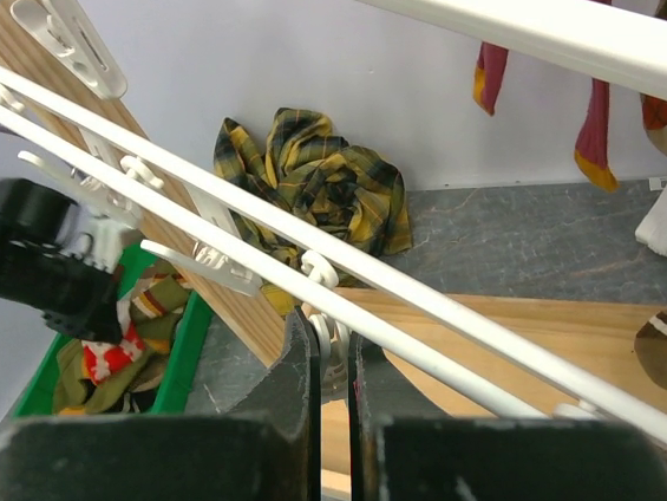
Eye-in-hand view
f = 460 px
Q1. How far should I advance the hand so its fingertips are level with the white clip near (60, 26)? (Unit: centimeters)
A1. That'd be 10.6 cm.

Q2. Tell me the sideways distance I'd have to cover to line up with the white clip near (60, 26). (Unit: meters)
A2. That's 0.108 m to the left.

